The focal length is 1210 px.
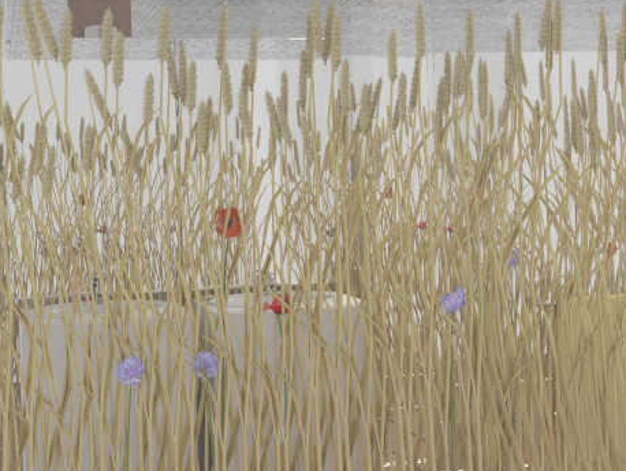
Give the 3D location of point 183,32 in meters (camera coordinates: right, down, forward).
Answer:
(-0.29, -0.45, 2.70)

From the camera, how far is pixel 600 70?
9.70ft

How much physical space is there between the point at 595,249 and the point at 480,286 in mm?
315

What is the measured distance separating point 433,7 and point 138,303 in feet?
3.19

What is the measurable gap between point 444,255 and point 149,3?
2.95ft

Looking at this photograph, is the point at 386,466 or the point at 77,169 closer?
the point at 77,169

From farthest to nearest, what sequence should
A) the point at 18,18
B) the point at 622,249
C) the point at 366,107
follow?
1. the point at 622,249
2. the point at 366,107
3. the point at 18,18

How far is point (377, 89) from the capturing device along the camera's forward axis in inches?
111

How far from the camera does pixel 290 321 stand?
2.79 meters

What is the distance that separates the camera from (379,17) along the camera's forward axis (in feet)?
9.22

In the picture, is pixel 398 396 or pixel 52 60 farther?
pixel 398 396

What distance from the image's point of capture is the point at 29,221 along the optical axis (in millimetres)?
2631

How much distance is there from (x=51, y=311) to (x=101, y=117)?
44cm

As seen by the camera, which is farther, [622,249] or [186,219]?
[622,249]

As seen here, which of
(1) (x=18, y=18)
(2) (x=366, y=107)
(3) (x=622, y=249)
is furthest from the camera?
(3) (x=622, y=249)

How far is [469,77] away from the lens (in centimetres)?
287

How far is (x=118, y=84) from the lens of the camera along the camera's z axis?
267cm

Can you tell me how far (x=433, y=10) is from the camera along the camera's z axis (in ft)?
9.33

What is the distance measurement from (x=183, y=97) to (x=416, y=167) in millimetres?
570

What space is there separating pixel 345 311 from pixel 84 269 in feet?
1.98

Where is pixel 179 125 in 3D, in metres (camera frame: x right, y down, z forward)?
(-0.30, -0.25, 2.70)

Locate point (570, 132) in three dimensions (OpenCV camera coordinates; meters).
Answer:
(0.63, -0.25, 2.94)

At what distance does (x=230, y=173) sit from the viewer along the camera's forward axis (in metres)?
2.74
